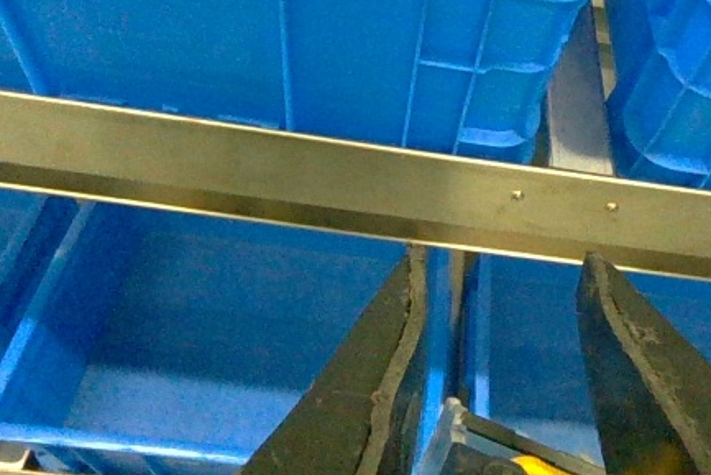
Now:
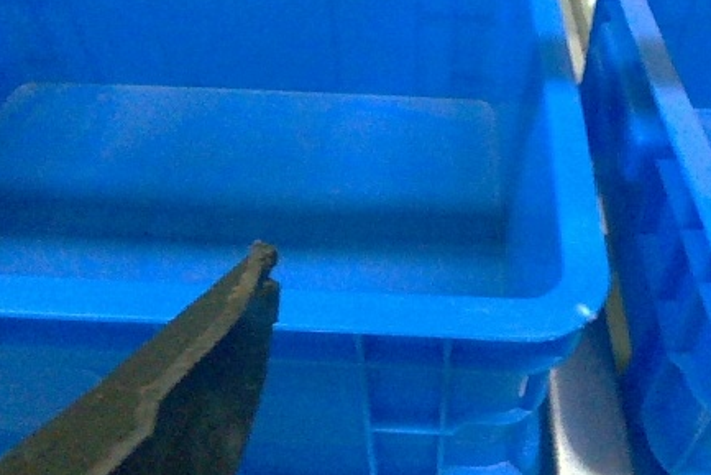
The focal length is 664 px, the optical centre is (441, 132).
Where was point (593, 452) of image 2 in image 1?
[581, 140]
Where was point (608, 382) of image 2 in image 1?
[597, 98]
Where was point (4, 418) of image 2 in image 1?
[108, 30]
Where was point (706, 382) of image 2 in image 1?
[687, 60]
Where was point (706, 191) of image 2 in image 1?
out of view
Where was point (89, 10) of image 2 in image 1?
out of view
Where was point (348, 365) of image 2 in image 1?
out of view
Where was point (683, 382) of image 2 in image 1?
[666, 70]
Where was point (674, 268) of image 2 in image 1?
out of view
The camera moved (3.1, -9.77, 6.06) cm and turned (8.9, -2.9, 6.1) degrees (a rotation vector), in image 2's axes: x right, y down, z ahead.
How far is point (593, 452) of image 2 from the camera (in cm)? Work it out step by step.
Match in image 1: (581, 140)
Lens distortion: small
With the camera's turn undone = (581, 140) rotated by (-8.9, 2.9, -6.1) degrees = (624, 228)
Parallax in y = 228 - 452 = -224 px
Pixels from centre = 228 - 132 = 96 px
Depth = (focal length · move down - pixels from centre · move ahead) / parallax = (664 · (-9.77) - 96 · 6.06) / (-224) = (-6487.28 - 581.76) / (-224) = -7069.04 / (-224) = 31.6 cm
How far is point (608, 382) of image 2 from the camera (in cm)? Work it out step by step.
Match in image 1: (597, 98)
Lens distortion: small
With the camera's turn undone = (597, 98) rotated by (-8.9, 2.9, -6.1) degrees = (634, 183)
Parallax in y = 183 - 382 = -199 px
Pixels from centre = 183 - 132 = 51 px
Depth = (focal length · move down - pixels from centre · move ahead) / parallax = (664 · (-9.77) - 51 · 6.06) / (-199) = (-6487.28 - 309.06) / (-199) = -6796.34 / (-199) = 34.2 cm
